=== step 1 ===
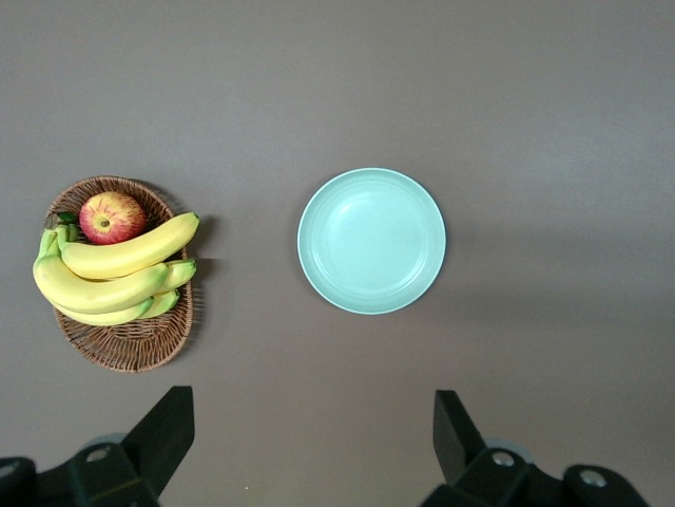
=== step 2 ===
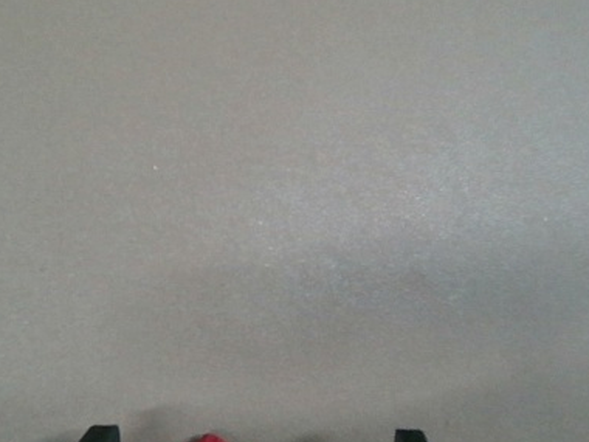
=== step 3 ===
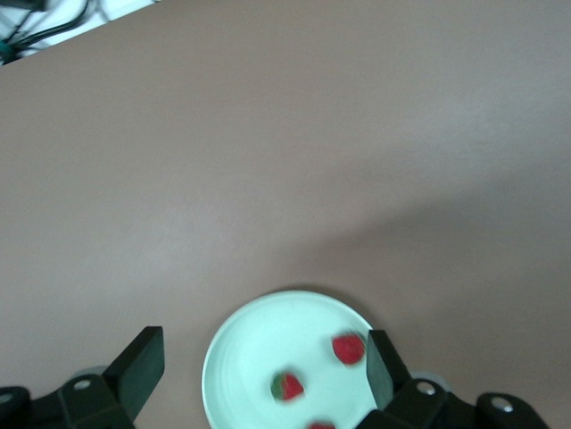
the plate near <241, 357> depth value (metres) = 0.377
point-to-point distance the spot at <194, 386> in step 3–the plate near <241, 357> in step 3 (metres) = 0.066
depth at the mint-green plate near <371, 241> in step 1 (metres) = 0.569
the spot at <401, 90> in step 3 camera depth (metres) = 0.369
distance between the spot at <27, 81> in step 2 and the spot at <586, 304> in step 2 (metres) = 0.195
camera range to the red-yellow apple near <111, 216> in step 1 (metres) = 0.516
